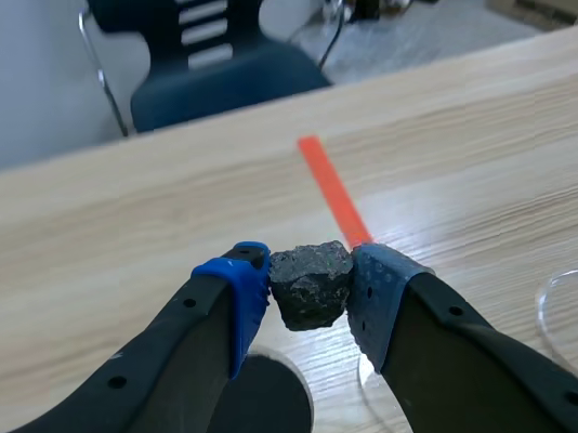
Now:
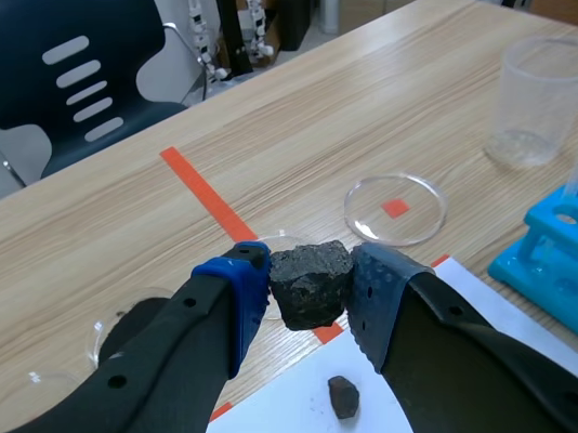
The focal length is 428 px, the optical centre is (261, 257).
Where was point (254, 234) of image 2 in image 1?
hidden
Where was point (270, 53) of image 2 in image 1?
[404, 2]
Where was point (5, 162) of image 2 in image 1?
[101, 74]
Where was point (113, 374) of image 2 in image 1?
on the gripper
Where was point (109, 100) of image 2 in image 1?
[224, 23]
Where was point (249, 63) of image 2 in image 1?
[377, 7]
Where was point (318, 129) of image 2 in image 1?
[512, 167]
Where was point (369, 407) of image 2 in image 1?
out of view
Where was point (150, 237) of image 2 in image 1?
hidden
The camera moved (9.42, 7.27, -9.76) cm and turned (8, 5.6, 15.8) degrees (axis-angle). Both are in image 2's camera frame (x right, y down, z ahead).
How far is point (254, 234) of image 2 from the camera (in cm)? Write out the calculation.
Same point in image 1: hidden, so can't triangulate
Depth by eye ≈ 41.0 cm
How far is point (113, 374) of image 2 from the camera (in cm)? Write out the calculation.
Same point in image 1: it moves with the camera, so can't triangulate
Depth by eye ≈ 7.7 cm
